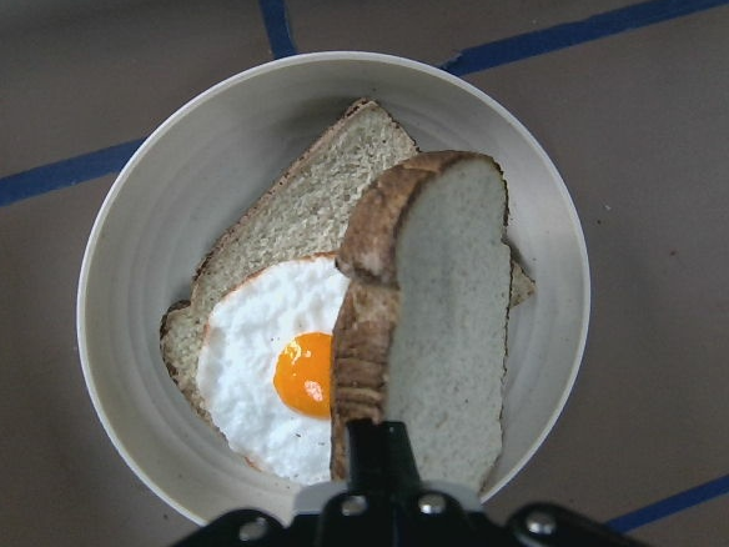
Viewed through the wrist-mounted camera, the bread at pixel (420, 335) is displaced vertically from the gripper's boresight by 3.3 cm up.
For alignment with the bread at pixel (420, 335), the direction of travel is right.
